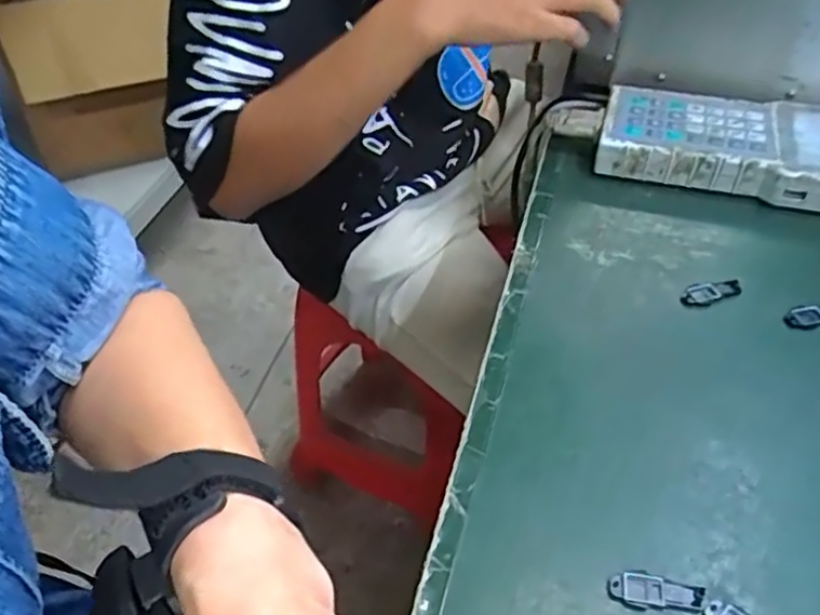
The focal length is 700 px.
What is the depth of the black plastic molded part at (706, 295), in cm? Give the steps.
Opposite edges: (679, 298), (741, 291)
Physical size ≈ 4.0 cm
Size in pixels = √((741 - 679)² + (298 - 291)²) = 62 px
Distance = focal length × physical size / size in pixels = 700 × 4.0 / 62 = 45.2 cm
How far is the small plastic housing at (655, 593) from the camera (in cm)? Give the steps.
Opposite edges: (607, 582), (703, 603)
Physical size ≈ 4.4 cm
Size in pixels = √((703 - 607)² + (603 - 582)²) = 98 px
Distance = focal length × physical size / size in pixels = 700 × 4.4 / 98 = 31.4 cm
